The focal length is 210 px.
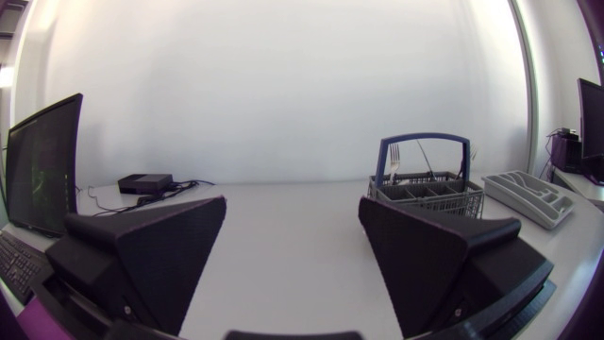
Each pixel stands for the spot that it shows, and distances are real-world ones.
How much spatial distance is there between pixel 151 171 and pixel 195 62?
20.83 inches

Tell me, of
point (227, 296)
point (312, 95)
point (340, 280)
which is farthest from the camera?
point (312, 95)

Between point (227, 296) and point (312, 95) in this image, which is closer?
point (227, 296)

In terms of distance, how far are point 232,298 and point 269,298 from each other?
55 millimetres

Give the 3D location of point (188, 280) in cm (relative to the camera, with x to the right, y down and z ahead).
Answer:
(-3.8, 4.5, 6.0)

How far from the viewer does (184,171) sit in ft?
2.72

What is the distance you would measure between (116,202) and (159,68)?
1.937ft

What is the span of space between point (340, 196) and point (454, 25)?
3.251 feet

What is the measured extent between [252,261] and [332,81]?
65.2 centimetres

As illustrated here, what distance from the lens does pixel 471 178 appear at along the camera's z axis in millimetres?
662

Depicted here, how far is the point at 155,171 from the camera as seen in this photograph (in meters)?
0.84

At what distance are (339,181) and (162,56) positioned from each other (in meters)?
0.93

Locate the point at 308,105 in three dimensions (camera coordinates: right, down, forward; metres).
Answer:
(0.055, -0.179, 0.771)

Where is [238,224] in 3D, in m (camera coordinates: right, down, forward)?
(-0.136, 0.174, 0.499)

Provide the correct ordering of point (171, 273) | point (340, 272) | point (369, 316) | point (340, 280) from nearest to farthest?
point (171, 273) < point (369, 316) < point (340, 280) < point (340, 272)

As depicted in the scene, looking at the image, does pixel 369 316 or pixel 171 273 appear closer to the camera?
pixel 171 273

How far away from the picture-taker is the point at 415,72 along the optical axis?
72.9cm

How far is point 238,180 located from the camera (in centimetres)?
82.6

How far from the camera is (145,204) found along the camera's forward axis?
0.59 m

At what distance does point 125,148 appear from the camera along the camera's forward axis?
82.4 cm

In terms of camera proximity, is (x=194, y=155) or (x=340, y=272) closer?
(x=340, y=272)

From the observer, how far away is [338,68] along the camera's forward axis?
2.440 ft

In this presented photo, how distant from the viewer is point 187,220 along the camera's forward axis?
6.6 centimetres
